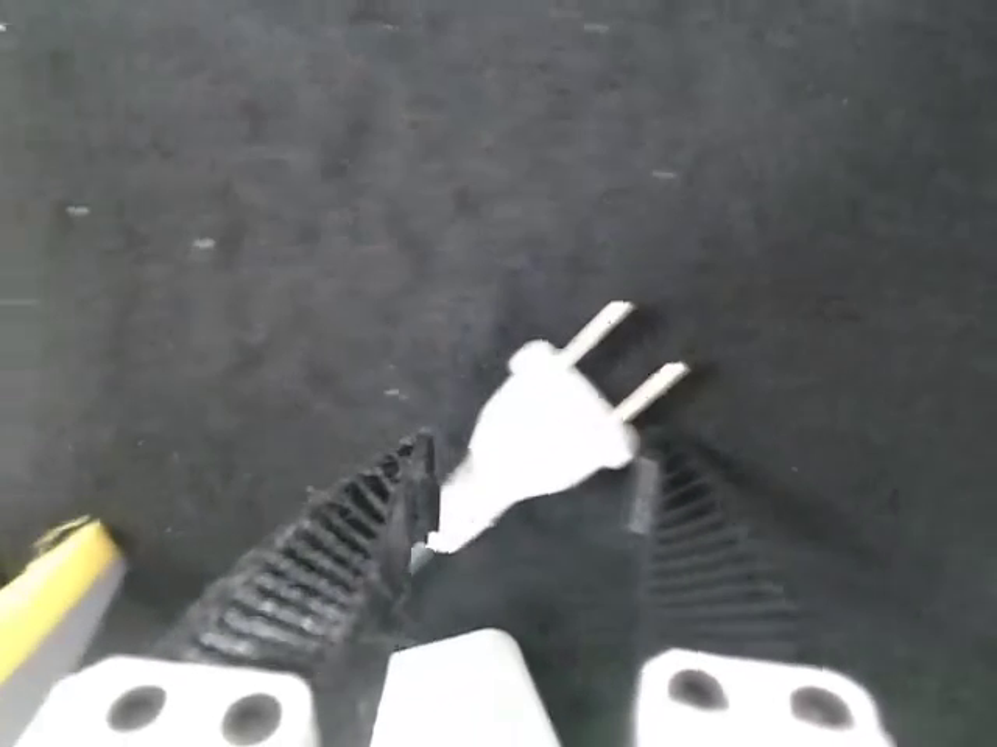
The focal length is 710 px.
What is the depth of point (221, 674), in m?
0.08
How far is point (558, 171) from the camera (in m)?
0.11
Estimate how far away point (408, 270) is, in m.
0.12
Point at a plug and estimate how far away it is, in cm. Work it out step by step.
Pixel: (547, 430)
Edge pixels: (508, 361), (571, 486)
Size in the image = √((571 - 508)² + (486 - 361)²) = 140 px
Actual size ≈ 2.4 cm
Distance from the camera = focal length × actual size / size in the image = 710 × 2.4 / 140 = 12.2 cm
